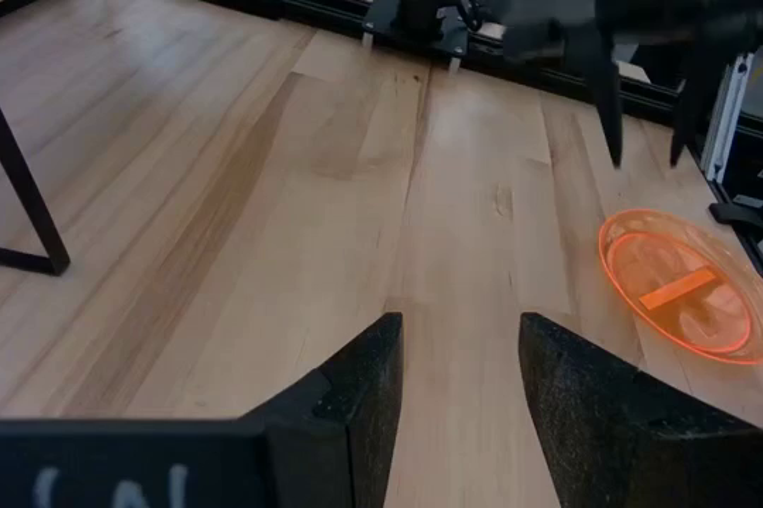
For alignment with the orange plate at column 695, row 291, what lateral step should the arm take? right by 0.212 m
How much reach is still needed along the approach axis to get level with the orange plate at column 695, row 291? 0.250 m
